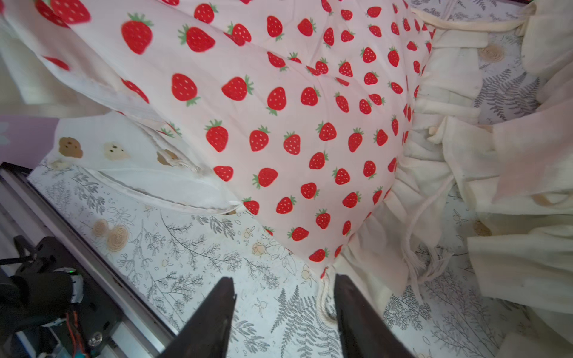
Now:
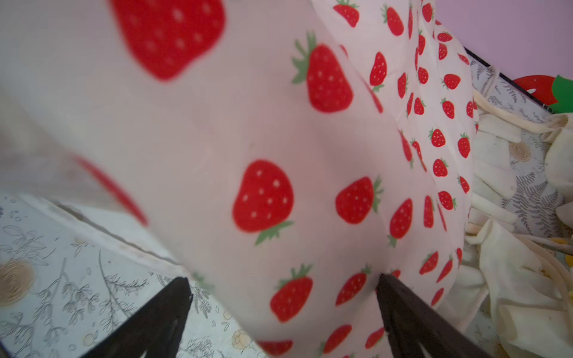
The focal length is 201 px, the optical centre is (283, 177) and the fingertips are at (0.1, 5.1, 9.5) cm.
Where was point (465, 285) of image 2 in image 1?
[433, 178]
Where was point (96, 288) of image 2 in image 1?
[163, 233]
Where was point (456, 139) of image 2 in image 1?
[386, 53]
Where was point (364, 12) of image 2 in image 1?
out of view
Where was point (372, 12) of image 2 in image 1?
out of view
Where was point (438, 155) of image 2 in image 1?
[369, 69]
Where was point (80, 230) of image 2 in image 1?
[146, 200]
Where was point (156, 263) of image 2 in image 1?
[195, 210]
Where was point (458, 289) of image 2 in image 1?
[429, 182]
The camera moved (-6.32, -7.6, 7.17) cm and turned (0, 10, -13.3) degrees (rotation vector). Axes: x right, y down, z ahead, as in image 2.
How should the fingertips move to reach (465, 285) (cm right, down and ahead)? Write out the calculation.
Match in image 1: (433, 178)
Lens distortion: small
With the camera's turn undone = (433, 178) rotated by (0, -10, 13.3) degrees = (381, 205)
Disparity in x = 381 - 465 = -84 px
Pixels from centre = 381 - 283 = 98 px
Depth = (focal length * move right - pixels from centre * move ahead) / disparity = (201 * (-6.32) - 98 * 7.17) / (-84) = (-1270.32 - 702.66) / (-84) = -1972.98 / (-84) = 23.5 cm
Right of the camera ≈ 21.3 cm
Down from the camera ≈ 11.9 cm
Offset = (right, down, depth) - fingertips = (21.3, 11.9, 23.5) - (0.1, 5.1, 9.5) = (21.2, 6.8, 14.0) cm
Between the fingers? no
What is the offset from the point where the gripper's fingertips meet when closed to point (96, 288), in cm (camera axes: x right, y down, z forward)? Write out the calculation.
Match in image 1: (163, 233)
Lens distortion: small
With the camera's turn undone = (163, 233) rotated by (0, -10, 13.3) degrees = (98, 203)
Disparity in y = 203 - 288 = -85 px
Pixels from centre = 203 - 177 = 26 px
Depth = (focal length * move down - pixels from centre * move ahead) / disparity = (201 * (-7.6) - 26 * 7.17) / (-85) = (-1527.6 - 186.42) / (-85) = -1714.02 / (-85) = 20.2 cm
Right of the camera ≈ -18.8 cm
Down from the camera ≈ 10.5 cm
Offset = (right, down, depth) - fingertips = (-18.8, 10.5, 20.2) - (0.1, 5.1, 9.5) = (-18.9, 5.4, 10.7) cm
Between the fingers? no
